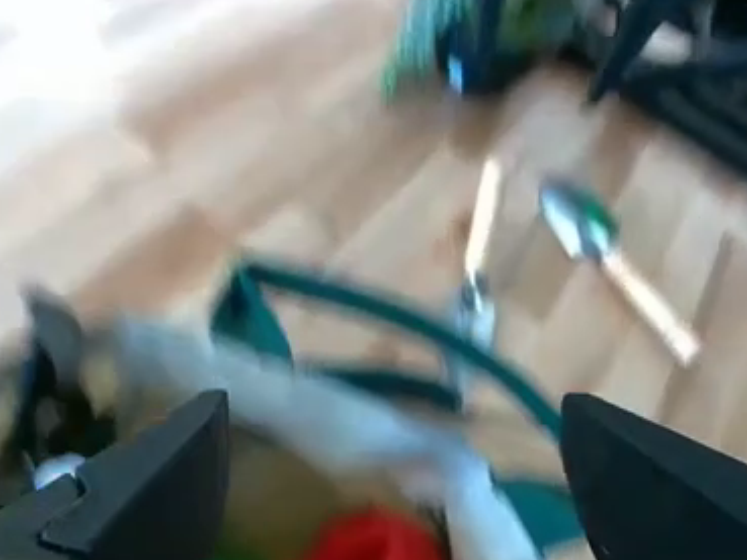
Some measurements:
If you swept your gaze across the photo from one side edge to the other, which edge, right or left, should you start from to reach the pale handle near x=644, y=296 as early as possible?
1: right 2: left
=> 1
Would a gripper entering from the right border of the photo reach the pale handle sooner than one entering from the left border?
1: yes 2: no
=> 1
To nudge the trowel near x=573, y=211 with the gripper, which way should the gripper head, right or left, from the camera's view?
1: right 2: left
=> 1
Suppose a hand presses on the camera-view right side of the trowel and shoves it sideways; will the trowel go away from the gripper or toward the gripper?
1: away from the gripper 2: toward the gripper
=> 2
With a dark bar growing down from the image's top, would the trowel stay uncovered longer than the pale handle?
1: no 2: yes
=> 1
